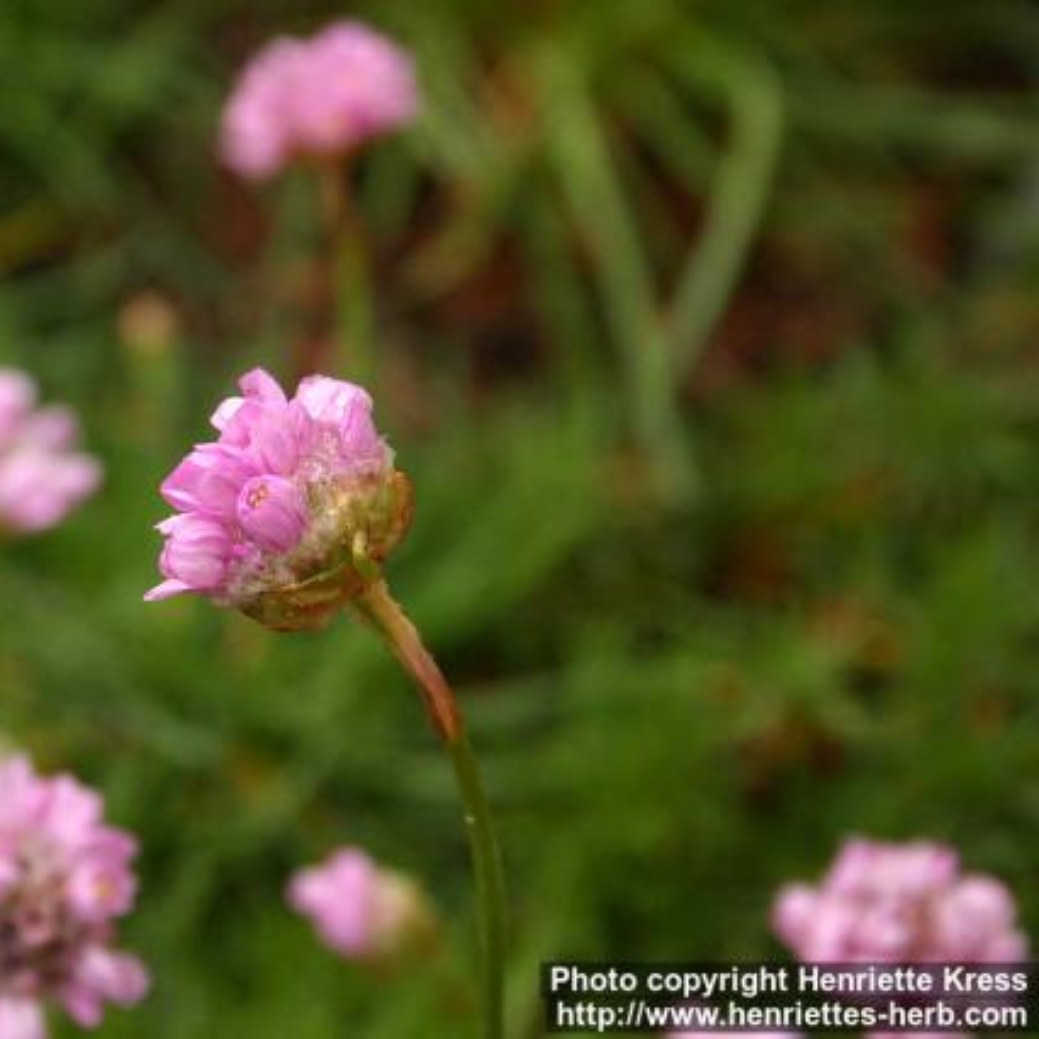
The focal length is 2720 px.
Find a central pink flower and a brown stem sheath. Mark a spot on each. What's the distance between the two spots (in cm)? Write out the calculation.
Central pink flower: at (283, 502), depth ≈ 16.1 cm
Brown stem sheath: at (412, 658), depth ≈ 16.3 cm
Difference in the image plane ≈ 1.2 cm
Depth difference = 16.3 - 16.1 = 0.2 cm
Straight-line distance = sqrt(difference in the image plane^2 + depth difference^2) = sqrt(1.2^2 + 0.2^2) = 1.2 cm
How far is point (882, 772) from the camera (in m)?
0.286
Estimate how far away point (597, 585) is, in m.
0.320
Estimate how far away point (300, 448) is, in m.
0.165
